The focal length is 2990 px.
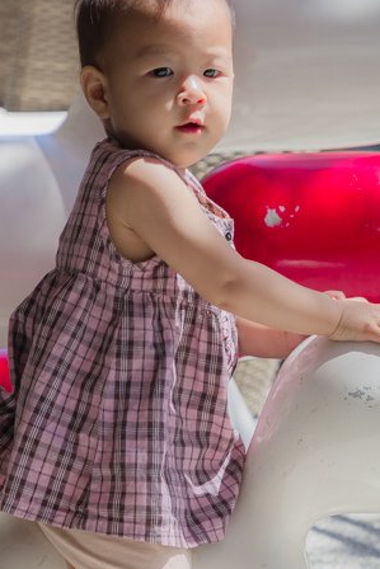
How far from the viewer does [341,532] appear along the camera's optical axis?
19.0 ft

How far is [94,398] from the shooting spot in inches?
136

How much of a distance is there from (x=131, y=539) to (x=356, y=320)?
0.36 meters

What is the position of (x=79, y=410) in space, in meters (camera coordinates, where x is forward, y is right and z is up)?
(3.46, -0.13, -0.15)

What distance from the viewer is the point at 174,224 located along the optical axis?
3379 millimetres

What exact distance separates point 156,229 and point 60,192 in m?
1.33

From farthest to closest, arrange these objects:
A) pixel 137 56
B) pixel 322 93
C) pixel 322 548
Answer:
pixel 322 548, pixel 322 93, pixel 137 56

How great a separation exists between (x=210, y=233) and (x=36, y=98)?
491 centimetres

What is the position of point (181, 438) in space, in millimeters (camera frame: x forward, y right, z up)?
(3487, -10, -180)

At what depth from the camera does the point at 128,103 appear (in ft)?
11.4

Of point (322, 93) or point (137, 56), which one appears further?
point (322, 93)

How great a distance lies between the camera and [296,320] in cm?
340

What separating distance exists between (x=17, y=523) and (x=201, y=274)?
430 millimetres

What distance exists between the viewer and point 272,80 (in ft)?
13.2

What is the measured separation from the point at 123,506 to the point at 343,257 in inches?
19.9

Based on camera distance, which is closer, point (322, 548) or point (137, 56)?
point (137, 56)

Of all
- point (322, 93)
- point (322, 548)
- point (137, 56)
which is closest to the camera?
point (137, 56)

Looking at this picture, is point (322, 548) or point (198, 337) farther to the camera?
point (322, 548)

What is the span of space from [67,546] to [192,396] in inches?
9.0

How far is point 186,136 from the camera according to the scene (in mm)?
3509

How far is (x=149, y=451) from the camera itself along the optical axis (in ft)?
11.1

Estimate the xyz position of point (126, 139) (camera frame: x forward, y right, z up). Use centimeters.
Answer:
(354, -7, 17)

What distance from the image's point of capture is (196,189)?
141 inches
